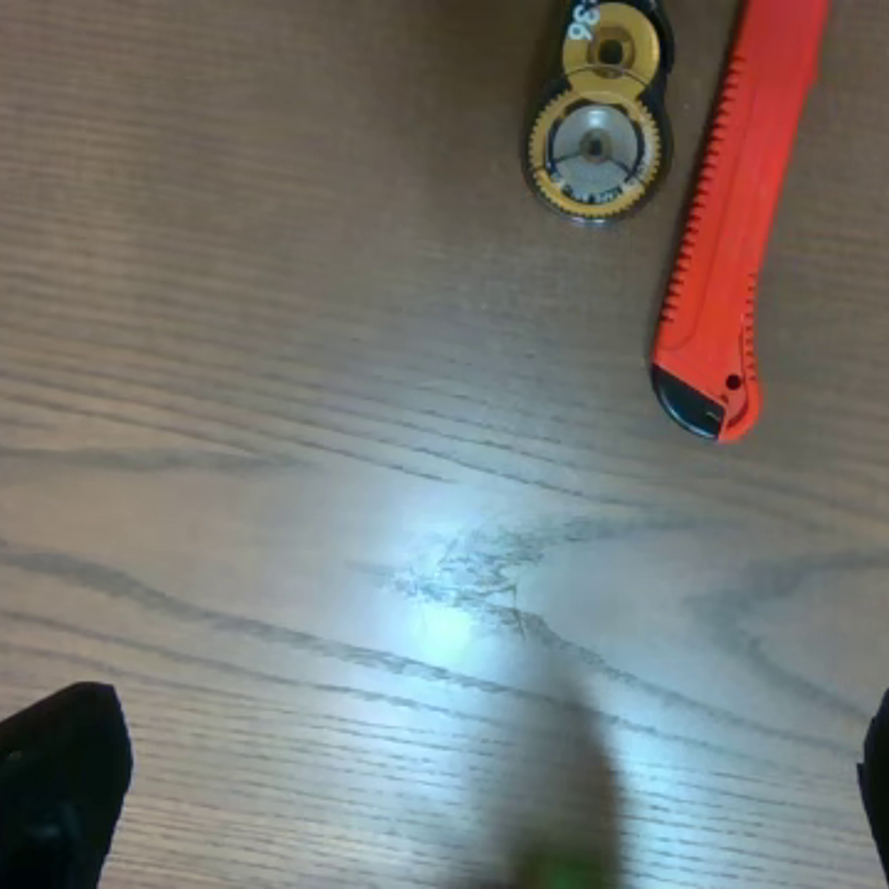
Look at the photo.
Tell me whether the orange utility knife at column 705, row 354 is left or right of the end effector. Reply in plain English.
To center on the orange utility knife at column 705, row 354, the arm must translate right.
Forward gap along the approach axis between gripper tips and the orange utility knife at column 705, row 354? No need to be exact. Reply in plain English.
Only counting the approach direction, the orange utility knife at column 705, row 354 is forward of the fingertip plane by 17 cm.
